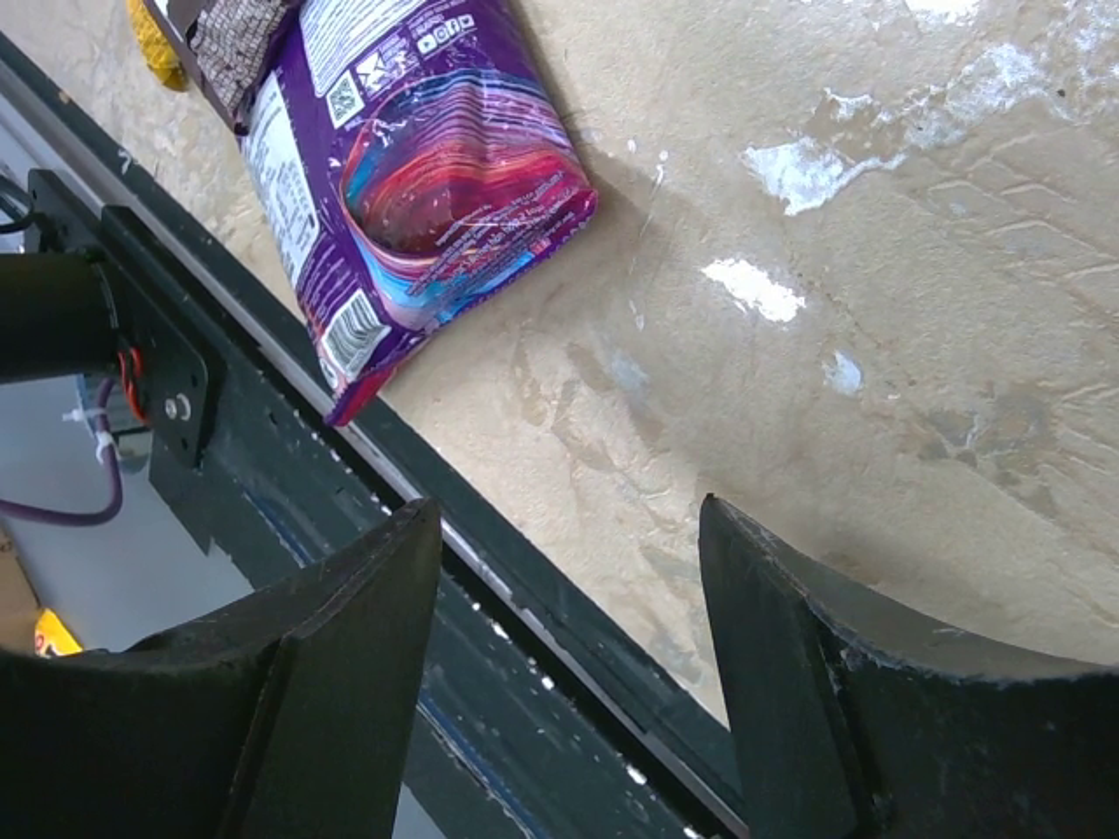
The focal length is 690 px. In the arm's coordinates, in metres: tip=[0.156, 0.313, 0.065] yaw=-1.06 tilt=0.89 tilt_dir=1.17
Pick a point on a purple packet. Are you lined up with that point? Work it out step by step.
Purple packet: pixel (420, 175)
Spot straight below the gripper: (686, 461)
Gap right in the image ~ -0.061 m
Gap up in the image ~ 0.075 m
Image right, in the arm's axes = (cos(yaw), sin(yaw)) = (cos(-1.06), sin(-1.06)) = (0.489, -0.872)
Image up, in the arm's axes = (-sin(yaw), cos(yaw)) = (0.872, 0.489)
Move = gap right * image right + gap up * image up = -0.061 * (0.489, -0.872) + 0.075 * (0.872, 0.489) = (0.036, 0.090) m
Goal = tip + move = (0.156, 0.313) + (0.036, 0.090) = (0.192, 0.403) m
Distance to move = sqrt(0.036**2 + 0.090**2) = 0.097 m
Lined up (within 0.02 m)? 0.097 >= 0.02, so no
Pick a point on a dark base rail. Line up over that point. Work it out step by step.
Dark base rail: pixel (263, 488)
Spot straight below the gripper: (686, 461)
Gap right in the image ~ -0.214 m
Gap up in the image ~ -0.047 m
Image right, in the arm's axes = (cos(yaw), sin(yaw)) = (cos(-1.06), sin(-1.06)) = (0.489, -0.872)
Image up, in the arm's axes = (-sin(yaw), cos(yaw)) = (0.872, 0.489)
Move = gap right * image right + gap up * image up = -0.214 * (0.489, -0.872) + (-0.047) * (0.872, 0.489) = (-0.146, 0.164) m
Goal = tip + move = (0.156, 0.313) + (-0.146, 0.164) = (0.010, 0.477) m
Distance to move = sqrt((-0.146)**2 + 0.164**2) = 0.220 m
Lined up already (within 0.02 m)? 0.220 >= 0.02, so no
